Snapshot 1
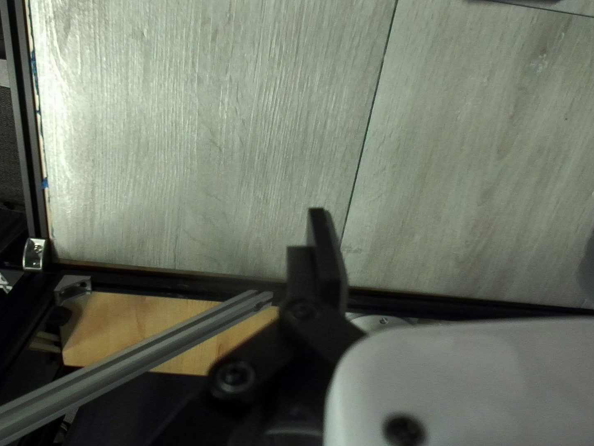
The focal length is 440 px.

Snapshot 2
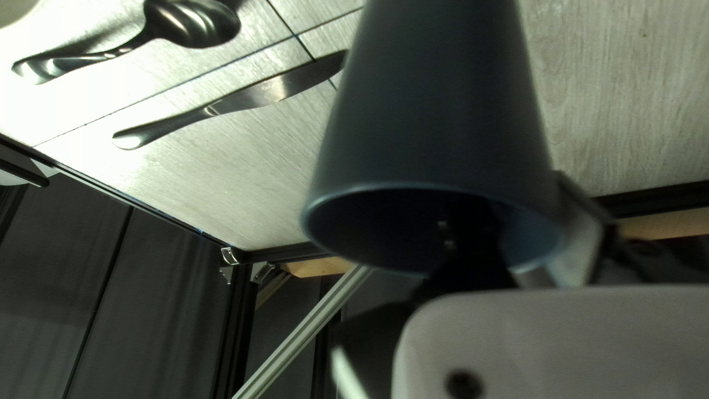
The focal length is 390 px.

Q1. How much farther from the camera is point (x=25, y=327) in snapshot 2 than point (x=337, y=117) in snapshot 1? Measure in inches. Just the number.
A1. 27.4

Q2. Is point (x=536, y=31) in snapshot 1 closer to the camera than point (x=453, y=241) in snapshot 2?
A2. nope

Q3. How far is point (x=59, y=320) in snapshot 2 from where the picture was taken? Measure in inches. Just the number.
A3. 46.3

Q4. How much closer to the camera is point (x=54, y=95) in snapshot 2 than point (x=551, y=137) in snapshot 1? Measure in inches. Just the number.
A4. 5.5

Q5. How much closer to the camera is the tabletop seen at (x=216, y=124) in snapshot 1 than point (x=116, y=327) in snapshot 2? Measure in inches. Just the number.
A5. 33.5

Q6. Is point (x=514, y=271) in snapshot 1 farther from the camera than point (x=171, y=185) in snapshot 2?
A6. yep

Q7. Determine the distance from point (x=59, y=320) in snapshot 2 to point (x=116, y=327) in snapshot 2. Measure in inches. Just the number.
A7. 6.2

